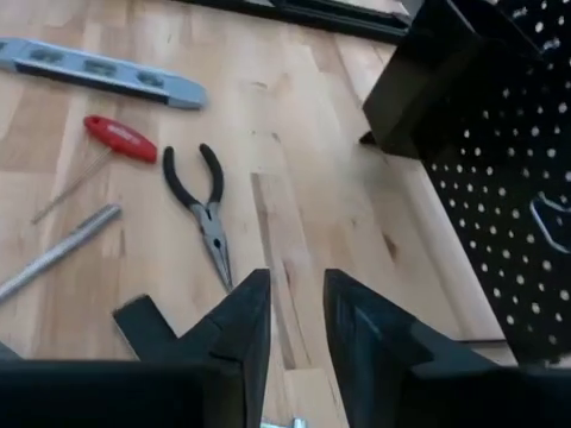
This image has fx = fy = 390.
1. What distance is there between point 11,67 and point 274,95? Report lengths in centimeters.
28.9 cm.
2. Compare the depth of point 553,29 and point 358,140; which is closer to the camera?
Point 553,29.
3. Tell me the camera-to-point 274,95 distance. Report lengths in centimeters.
49.1 cm.
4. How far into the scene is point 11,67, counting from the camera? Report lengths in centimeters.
37.1 cm.
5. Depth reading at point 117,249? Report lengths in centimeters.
30.2 cm.
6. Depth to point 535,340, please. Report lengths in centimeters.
32.5 cm.
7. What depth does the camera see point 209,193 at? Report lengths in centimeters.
36.6 cm.
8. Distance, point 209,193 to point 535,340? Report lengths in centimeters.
30.6 cm.
